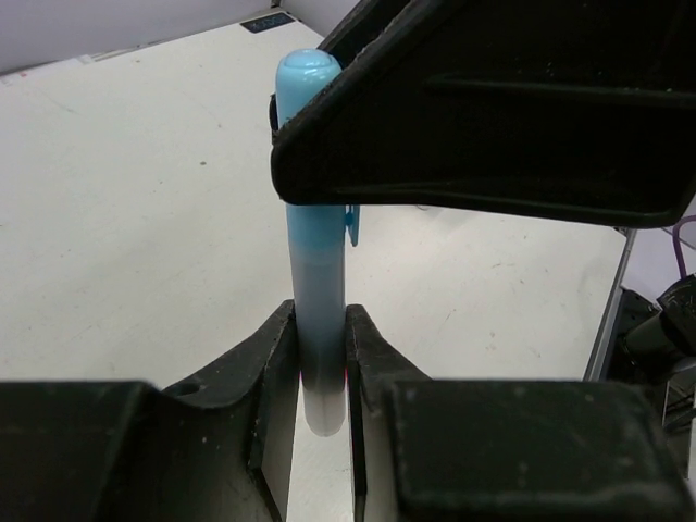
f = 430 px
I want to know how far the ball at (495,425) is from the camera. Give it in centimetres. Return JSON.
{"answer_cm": null}
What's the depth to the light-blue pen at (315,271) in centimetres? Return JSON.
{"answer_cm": 11.1}
